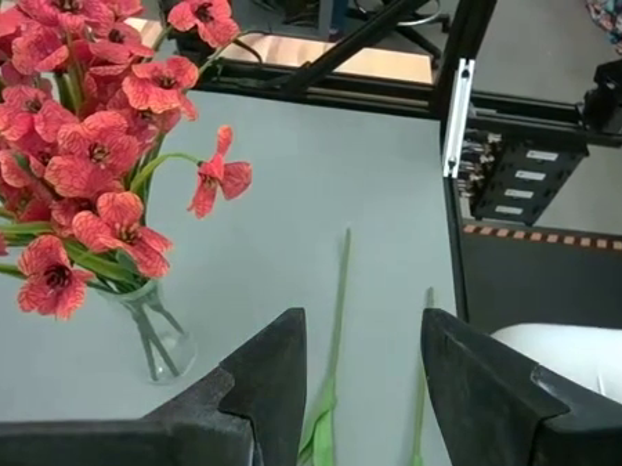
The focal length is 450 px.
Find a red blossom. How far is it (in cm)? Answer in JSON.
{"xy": [228, 174], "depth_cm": 18.0}
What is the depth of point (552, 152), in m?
0.69
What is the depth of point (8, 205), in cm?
19.8
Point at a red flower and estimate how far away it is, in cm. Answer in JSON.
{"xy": [53, 289], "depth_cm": 17.5}
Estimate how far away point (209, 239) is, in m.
0.51
